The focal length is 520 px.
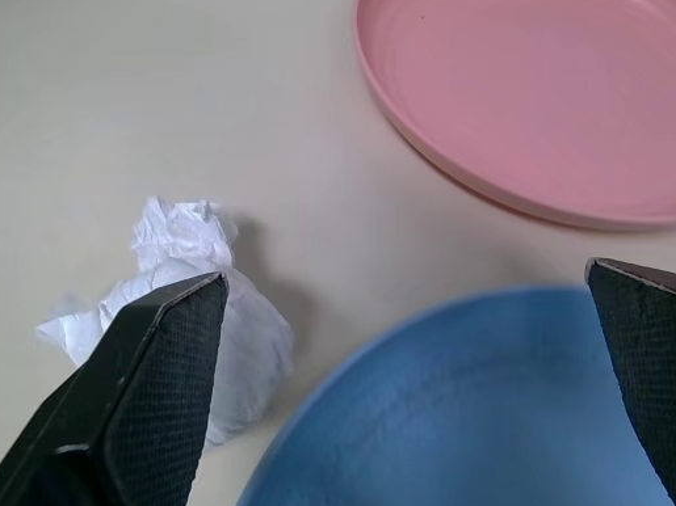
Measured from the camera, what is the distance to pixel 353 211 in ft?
0.631

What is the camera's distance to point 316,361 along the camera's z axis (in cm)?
15.8

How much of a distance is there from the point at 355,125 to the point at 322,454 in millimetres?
136

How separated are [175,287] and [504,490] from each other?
0.105 meters

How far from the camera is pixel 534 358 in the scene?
150mm

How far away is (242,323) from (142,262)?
4.7cm

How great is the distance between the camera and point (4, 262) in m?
0.170

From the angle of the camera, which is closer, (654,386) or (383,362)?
(654,386)

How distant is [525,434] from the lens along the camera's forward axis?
143 millimetres

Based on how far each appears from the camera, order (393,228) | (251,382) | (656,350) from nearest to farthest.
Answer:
(656,350) → (251,382) → (393,228)

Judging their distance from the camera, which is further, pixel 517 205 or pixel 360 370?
pixel 517 205

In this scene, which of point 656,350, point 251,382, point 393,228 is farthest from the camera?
point 393,228

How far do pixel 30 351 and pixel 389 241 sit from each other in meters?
0.118

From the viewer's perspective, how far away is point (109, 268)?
0.561 ft

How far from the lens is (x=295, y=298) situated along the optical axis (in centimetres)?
16.9

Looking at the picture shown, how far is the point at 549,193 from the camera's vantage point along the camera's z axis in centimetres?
20.4

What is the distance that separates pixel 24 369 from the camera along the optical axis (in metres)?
0.151

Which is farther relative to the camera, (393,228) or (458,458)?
(393,228)

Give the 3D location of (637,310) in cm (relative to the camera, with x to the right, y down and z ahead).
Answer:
(4.9, 0.9, 8.2)

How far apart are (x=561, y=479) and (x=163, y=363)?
0.117 meters

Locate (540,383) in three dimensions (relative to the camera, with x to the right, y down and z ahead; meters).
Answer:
(0.060, 0.038, 0.149)

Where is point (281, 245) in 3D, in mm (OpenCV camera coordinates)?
(-19, -2, 180)

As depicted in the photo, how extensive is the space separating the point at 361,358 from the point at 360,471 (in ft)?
0.094
